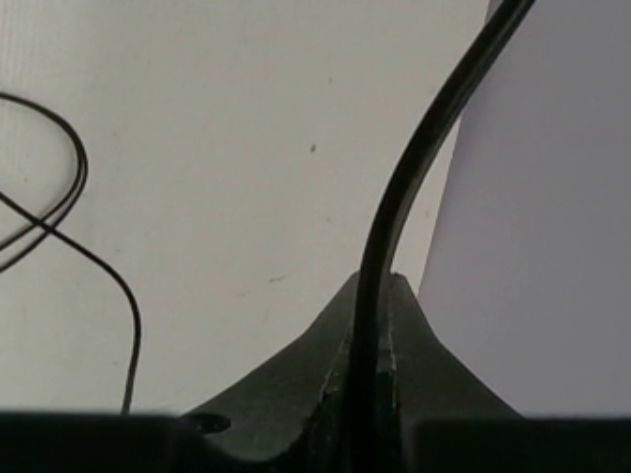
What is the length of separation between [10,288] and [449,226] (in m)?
0.460

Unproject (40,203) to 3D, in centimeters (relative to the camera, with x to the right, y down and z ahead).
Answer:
(-15.5, -1.9, 43.9)

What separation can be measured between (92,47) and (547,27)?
17.47 inches

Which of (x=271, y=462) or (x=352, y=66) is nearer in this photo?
(x=271, y=462)

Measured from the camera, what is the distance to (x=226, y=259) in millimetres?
565

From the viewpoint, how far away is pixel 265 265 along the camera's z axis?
1.966 ft

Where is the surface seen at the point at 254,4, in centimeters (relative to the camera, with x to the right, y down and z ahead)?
(-4.1, -15.8, 50.2)

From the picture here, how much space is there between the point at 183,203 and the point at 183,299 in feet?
0.243

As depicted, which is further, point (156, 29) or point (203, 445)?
point (156, 29)

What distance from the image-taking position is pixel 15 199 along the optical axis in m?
0.428

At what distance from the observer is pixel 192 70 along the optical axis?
0.484 meters

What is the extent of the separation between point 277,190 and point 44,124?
7.79 inches

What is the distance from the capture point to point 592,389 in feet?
2.245

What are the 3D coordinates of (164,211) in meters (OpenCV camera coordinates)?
(-0.099, -0.017, 0.506)

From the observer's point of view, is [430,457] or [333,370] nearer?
[430,457]

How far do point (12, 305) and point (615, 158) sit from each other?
0.506 meters

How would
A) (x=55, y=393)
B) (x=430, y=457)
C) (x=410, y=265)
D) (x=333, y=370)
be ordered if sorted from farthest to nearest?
(x=410, y=265)
(x=55, y=393)
(x=333, y=370)
(x=430, y=457)

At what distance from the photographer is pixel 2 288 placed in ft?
1.445

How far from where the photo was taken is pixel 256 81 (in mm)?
527

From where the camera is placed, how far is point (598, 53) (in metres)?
0.655

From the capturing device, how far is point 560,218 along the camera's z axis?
69.2cm

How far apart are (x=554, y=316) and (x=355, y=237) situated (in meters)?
0.214

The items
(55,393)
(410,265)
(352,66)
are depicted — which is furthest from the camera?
(410,265)
